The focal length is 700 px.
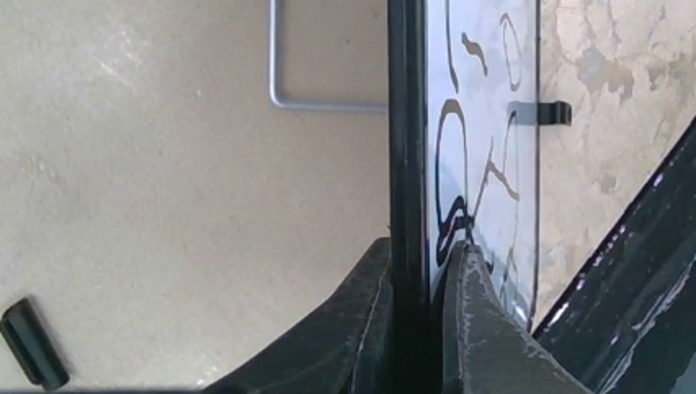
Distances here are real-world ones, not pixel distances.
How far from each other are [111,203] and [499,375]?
29.2 centimetres

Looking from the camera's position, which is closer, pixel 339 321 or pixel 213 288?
pixel 339 321

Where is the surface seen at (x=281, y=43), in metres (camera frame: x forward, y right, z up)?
(0.358, -0.032, 0.078)

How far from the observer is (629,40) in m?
0.427

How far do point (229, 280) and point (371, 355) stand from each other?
0.283 m

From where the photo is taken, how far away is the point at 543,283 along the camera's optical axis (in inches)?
16.76

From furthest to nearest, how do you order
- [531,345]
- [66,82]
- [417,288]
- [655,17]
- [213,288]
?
[655,17] > [213,288] > [66,82] > [417,288] > [531,345]

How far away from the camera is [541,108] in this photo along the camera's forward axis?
0.403 metres

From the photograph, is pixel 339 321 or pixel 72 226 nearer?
pixel 339 321

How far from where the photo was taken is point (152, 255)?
352 millimetres

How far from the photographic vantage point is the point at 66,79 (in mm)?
332

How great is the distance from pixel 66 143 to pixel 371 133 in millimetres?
144

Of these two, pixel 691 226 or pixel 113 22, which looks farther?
pixel 691 226

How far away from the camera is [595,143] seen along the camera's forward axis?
16.79 inches

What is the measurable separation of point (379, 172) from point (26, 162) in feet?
0.539

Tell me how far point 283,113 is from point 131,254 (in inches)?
3.80

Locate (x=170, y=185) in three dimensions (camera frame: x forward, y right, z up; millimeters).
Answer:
(351, -82, 6)

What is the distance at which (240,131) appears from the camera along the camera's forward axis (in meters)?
0.358

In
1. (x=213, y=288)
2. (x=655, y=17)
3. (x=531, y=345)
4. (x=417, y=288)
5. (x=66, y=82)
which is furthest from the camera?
(x=655, y=17)

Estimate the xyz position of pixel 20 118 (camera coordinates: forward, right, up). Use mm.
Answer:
(328, -140, 35)

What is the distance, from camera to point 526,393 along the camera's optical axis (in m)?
0.074

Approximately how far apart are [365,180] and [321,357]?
293 mm

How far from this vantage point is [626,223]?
1.440 feet
